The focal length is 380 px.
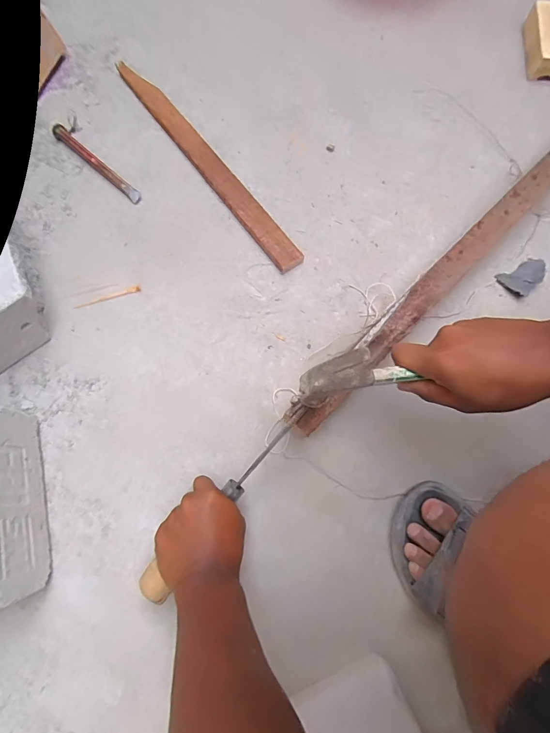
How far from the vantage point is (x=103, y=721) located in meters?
0.386

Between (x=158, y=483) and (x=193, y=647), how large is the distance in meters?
0.217

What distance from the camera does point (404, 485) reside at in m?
0.455

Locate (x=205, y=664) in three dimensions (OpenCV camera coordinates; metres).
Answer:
(-0.046, 0.195, 0.249)

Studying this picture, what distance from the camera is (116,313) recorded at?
51.6cm

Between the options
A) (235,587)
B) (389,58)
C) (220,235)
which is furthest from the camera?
(389,58)

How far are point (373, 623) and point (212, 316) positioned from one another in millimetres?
403

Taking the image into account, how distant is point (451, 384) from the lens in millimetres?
303

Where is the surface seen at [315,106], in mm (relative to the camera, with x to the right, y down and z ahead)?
(66, -423, 619)

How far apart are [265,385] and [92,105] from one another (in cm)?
54.2

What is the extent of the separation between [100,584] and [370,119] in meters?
0.747

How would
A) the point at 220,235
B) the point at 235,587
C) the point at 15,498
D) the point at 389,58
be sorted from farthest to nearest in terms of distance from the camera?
the point at 389,58 → the point at 220,235 → the point at 15,498 → the point at 235,587

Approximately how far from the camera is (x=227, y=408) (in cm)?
48.7

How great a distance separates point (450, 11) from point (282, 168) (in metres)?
0.479

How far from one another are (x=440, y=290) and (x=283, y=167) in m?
0.309

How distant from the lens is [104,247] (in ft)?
1.777

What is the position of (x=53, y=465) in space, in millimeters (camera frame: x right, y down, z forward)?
(-268, 120, 459)

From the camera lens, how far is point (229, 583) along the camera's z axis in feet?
1.080

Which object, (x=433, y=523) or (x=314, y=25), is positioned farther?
(x=314, y=25)

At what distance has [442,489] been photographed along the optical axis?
436 millimetres

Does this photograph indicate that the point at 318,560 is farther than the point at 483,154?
No

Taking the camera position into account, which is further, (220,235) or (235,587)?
(220,235)

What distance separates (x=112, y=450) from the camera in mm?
464
